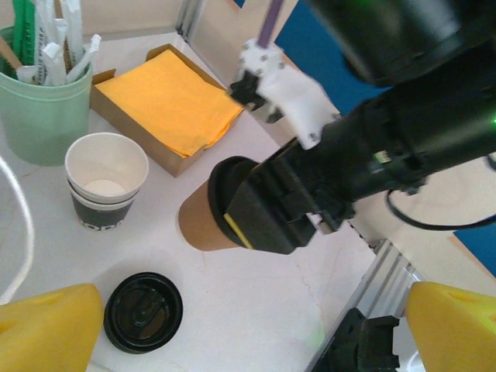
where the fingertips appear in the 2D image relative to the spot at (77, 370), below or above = above
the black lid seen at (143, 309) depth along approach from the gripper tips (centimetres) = 20.0
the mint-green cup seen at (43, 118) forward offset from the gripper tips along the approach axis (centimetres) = 29.5
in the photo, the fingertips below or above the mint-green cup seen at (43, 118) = below
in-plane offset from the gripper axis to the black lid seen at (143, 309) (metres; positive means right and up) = -0.132, -0.227
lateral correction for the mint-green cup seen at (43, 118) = left
